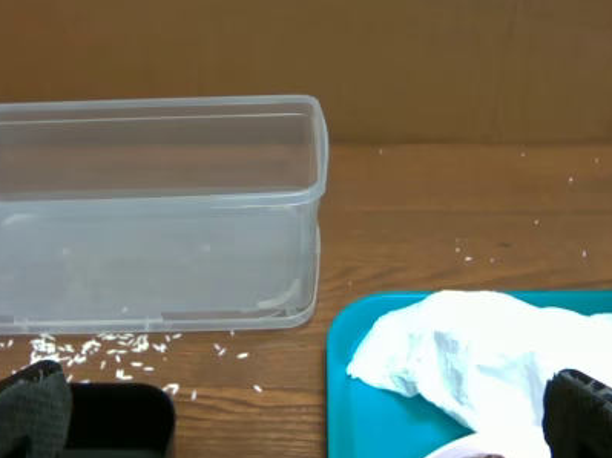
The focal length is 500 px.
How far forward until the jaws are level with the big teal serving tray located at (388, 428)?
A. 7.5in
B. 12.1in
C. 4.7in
C
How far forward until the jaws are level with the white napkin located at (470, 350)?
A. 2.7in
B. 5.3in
B
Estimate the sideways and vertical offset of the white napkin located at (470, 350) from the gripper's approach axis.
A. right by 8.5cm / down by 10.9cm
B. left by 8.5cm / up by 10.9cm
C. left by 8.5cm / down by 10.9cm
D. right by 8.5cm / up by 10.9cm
A
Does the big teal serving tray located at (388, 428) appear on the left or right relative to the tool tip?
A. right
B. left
A
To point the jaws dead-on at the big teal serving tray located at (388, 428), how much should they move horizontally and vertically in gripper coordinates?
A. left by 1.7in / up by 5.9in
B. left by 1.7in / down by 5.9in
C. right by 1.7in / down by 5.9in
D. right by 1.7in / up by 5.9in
C
